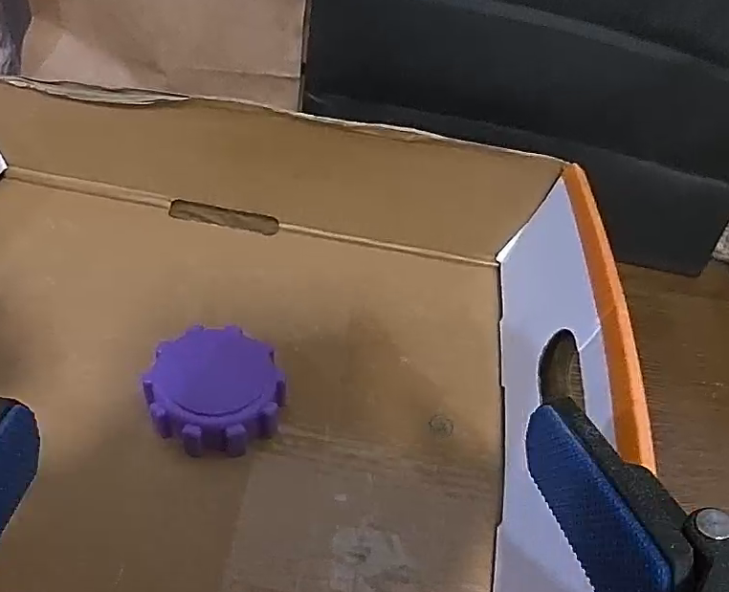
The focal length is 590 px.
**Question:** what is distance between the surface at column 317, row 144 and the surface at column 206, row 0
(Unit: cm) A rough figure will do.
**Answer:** 11 cm

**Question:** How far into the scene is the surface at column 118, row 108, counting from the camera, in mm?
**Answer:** 256 mm

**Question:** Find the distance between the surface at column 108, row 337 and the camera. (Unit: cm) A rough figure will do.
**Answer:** 23 cm

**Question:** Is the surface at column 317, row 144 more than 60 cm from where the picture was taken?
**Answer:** no

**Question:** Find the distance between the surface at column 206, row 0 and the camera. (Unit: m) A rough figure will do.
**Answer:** 0.28 m

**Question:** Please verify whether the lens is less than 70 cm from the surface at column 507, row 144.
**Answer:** yes

